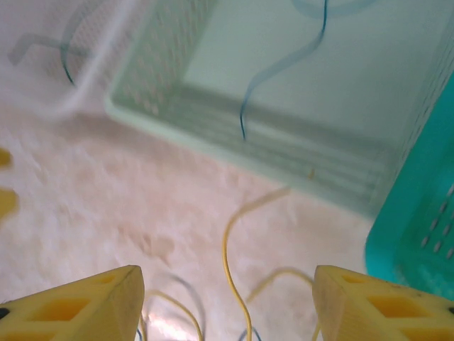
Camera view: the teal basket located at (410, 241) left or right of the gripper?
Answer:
Right.
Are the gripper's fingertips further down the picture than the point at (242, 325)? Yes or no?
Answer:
No.
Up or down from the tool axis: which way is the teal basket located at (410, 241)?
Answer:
Down.
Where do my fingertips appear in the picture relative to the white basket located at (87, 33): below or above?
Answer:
Below.
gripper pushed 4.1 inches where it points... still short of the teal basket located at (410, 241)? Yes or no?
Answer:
No.
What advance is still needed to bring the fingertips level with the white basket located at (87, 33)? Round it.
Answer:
0.37 metres.
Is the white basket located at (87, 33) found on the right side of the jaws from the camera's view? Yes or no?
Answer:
No.
